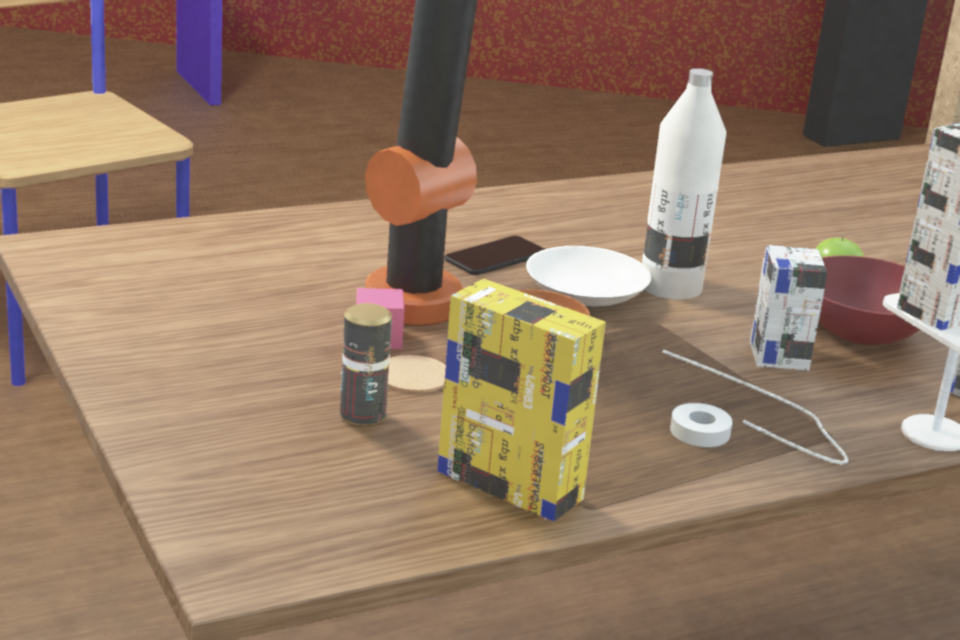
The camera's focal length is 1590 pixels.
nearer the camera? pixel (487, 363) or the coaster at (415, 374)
Pixel (487, 363) is closest.
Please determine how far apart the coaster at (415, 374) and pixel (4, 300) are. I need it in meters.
About 1.97 m apart.
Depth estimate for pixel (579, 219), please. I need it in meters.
Looks like 2.44 m.
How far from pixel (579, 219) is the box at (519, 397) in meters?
That's roughly 0.85 m.
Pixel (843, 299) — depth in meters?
2.20 m or so.
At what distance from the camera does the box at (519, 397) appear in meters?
1.63 m, roughly.
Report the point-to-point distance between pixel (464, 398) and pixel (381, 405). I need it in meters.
I get 0.16 m.
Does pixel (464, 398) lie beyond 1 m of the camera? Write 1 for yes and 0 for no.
1
